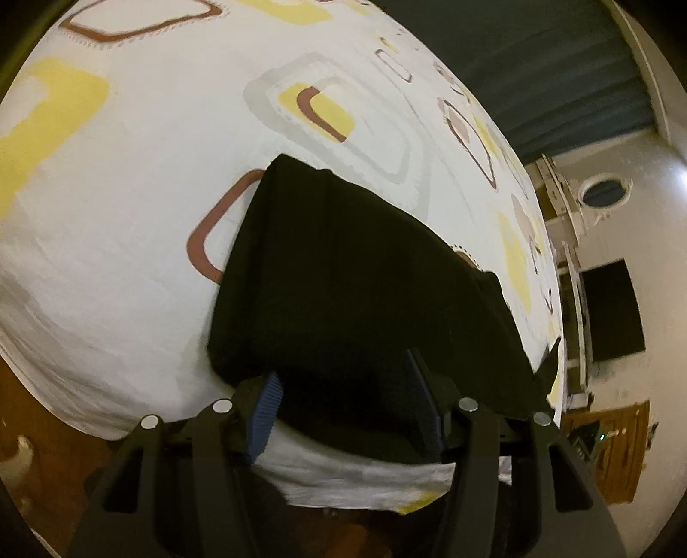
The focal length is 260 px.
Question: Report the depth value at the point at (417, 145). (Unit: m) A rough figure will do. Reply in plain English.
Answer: In this image, the depth of the point at (417, 145) is roughly 0.34 m.

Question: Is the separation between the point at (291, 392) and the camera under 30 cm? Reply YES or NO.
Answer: YES

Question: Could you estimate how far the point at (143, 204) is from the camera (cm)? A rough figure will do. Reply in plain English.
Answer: From the lens, the point at (143, 204) is about 11 cm away.

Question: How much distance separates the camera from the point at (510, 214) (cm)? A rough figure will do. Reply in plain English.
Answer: The range from the camera to the point at (510, 214) is 60 cm.

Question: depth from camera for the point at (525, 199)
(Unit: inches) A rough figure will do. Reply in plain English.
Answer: Measured from the camera, the point at (525, 199) is 35 in away.

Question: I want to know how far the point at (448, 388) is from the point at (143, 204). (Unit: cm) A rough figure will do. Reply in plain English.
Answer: From the point at (448, 388) to the point at (143, 204) it is 18 cm.

